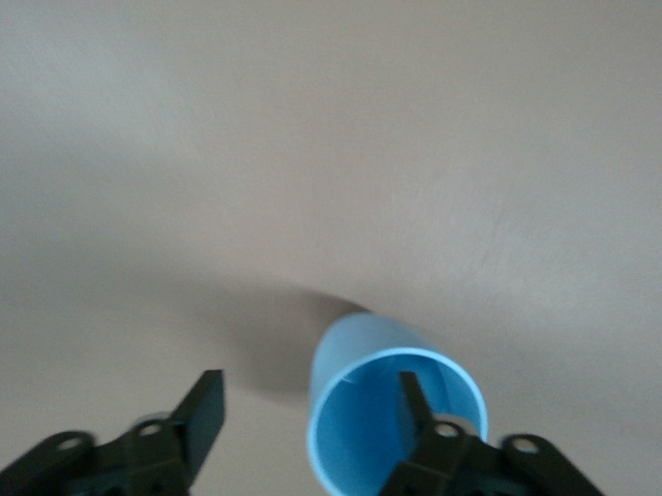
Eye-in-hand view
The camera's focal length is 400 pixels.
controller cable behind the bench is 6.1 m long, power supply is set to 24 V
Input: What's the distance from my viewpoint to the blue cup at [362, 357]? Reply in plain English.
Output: The distance from the camera to the blue cup at [362, 357] is 6.0 inches.
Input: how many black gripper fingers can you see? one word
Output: Two
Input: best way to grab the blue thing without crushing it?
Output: Pinch its wall gently near the rim with one finger inside and one outside.
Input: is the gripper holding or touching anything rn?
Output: One finger reaches into the mouth of the blue cup, but the cup isn't clamped between the jaws.
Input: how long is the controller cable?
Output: 6.1 m
